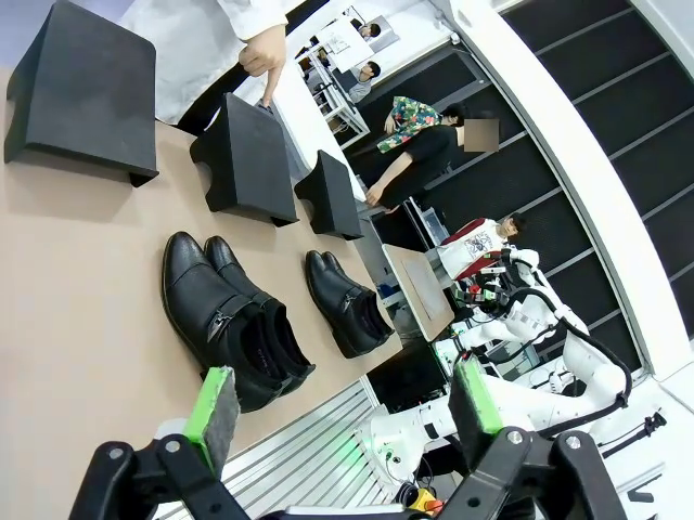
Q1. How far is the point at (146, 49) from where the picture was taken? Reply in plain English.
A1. The distance between the lens and the point at (146, 49) is 49.9 centimeters.

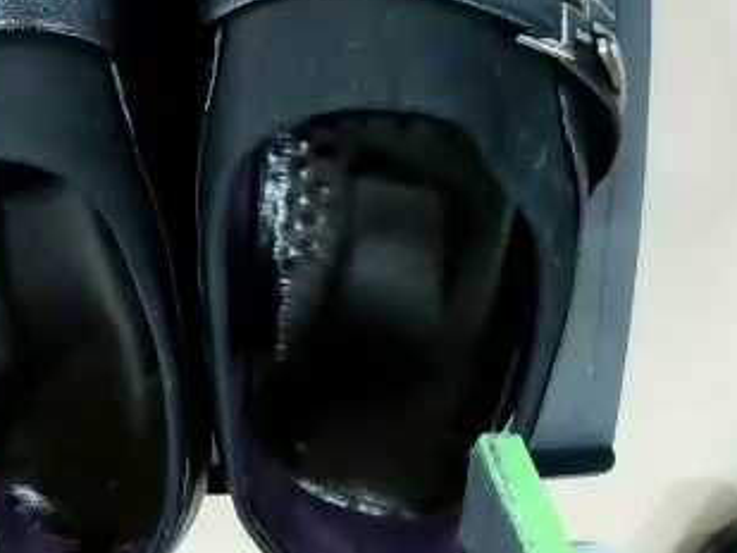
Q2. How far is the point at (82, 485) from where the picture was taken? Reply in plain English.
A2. The distance between the lens and the point at (82, 485) is 15.8 centimeters.

